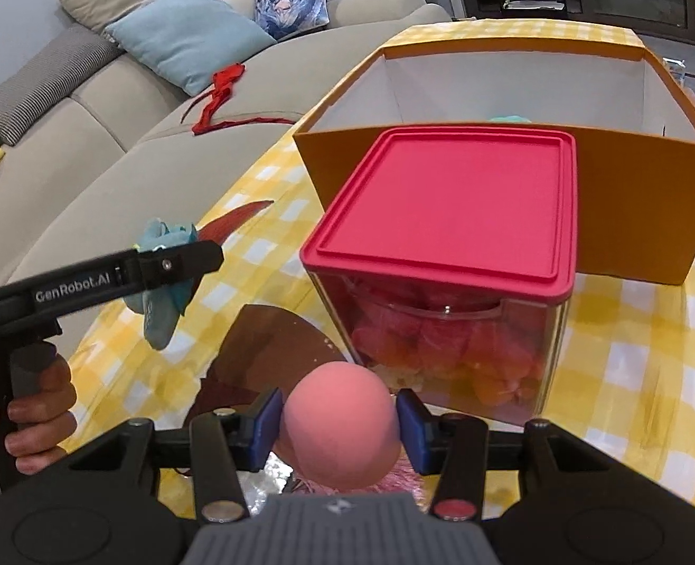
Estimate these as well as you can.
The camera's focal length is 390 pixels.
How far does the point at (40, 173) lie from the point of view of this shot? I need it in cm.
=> Approximately 77.9 centimetres.
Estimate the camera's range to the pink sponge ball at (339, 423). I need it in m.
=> Approximately 0.113 metres.
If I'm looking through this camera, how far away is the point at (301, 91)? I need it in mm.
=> Approximately 728 millimetres.
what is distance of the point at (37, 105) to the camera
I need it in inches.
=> Approximately 30.2 inches.
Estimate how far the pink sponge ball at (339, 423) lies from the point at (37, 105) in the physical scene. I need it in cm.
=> Approximately 120.7 centimetres.
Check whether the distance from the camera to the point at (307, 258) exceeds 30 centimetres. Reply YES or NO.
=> NO.
